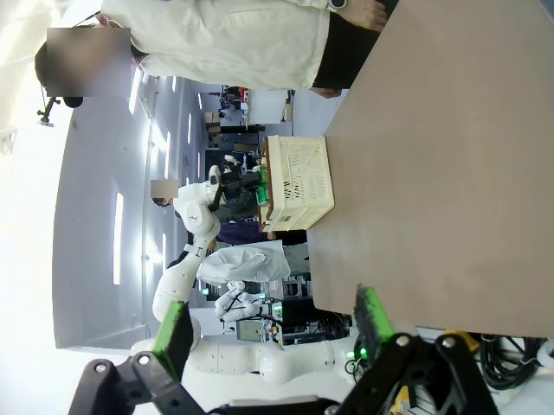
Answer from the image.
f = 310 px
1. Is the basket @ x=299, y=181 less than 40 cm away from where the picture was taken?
No
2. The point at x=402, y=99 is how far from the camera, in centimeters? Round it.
53 cm
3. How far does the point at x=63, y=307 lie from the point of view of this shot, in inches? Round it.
78 in
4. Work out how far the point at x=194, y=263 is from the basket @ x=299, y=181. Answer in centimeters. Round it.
43 cm
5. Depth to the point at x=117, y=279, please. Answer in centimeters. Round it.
316 cm
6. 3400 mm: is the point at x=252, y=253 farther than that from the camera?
No
